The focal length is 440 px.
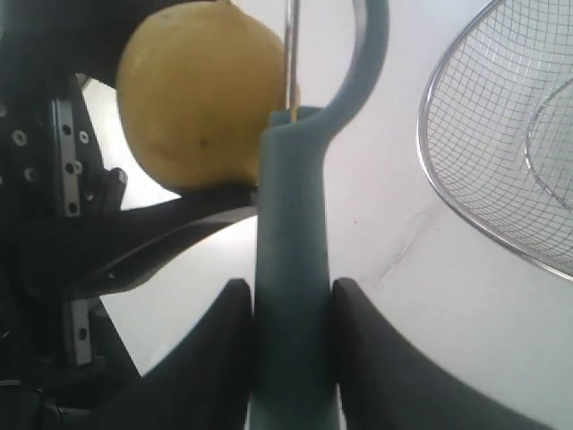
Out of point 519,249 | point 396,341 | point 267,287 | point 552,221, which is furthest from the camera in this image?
point 552,221

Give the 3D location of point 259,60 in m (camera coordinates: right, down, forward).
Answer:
(-0.007, -0.038, 0.123)

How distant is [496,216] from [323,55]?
1.099 feet

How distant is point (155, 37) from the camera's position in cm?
12.4

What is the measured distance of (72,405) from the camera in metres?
0.42

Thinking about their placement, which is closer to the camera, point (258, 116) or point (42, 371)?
point (258, 116)

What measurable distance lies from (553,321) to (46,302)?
26.2cm

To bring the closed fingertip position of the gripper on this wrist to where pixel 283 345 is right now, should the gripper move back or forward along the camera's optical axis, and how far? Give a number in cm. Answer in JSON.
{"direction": "back", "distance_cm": 2.0}

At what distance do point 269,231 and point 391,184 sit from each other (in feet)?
0.95

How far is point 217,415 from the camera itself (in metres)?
0.08

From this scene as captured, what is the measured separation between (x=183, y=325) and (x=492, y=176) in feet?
1.20

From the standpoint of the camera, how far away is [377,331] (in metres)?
0.09

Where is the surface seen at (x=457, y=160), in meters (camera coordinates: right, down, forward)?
(0.116, -0.025, 0.300)

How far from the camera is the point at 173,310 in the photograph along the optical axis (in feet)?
1.74

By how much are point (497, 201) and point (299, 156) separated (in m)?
0.22

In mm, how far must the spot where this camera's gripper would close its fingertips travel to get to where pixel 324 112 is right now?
58

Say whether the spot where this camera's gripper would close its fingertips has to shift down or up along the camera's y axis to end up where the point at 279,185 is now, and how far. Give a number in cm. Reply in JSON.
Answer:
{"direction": "up", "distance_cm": 3.7}

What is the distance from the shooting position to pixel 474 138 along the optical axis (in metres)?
0.31

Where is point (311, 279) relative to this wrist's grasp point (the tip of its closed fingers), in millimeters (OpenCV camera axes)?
(4, -14, -15)

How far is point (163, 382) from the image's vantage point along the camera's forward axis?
0.07 meters

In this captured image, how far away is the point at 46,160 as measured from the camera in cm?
16.3

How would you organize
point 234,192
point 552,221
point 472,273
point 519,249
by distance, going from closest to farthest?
1. point 234,192
2. point 519,249
3. point 552,221
4. point 472,273

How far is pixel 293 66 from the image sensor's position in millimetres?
134

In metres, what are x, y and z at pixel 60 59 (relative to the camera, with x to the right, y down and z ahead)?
(-0.082, -0.050, 0.163)

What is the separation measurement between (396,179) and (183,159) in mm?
283

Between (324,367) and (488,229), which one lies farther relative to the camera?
(488,229)
